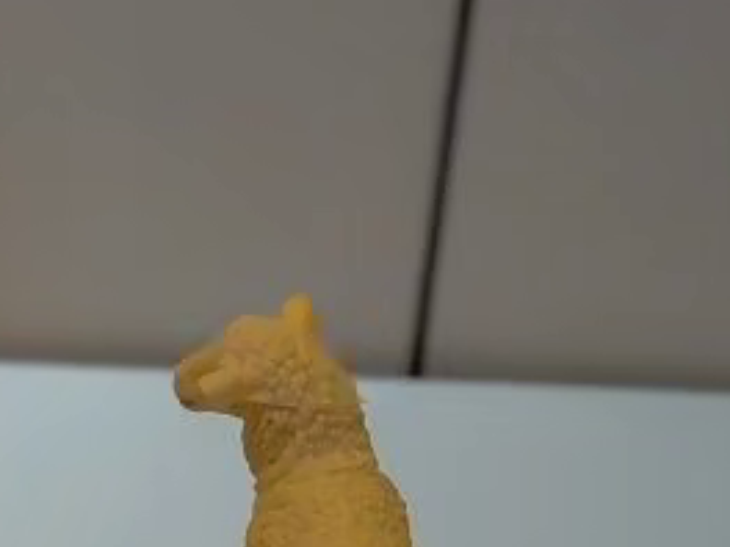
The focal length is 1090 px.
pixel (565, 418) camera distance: 0.34 m
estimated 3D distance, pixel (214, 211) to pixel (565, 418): 0.13 m
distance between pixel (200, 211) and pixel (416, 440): 0.09 m
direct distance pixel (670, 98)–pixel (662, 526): 0.12 m
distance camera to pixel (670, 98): 0.32 m
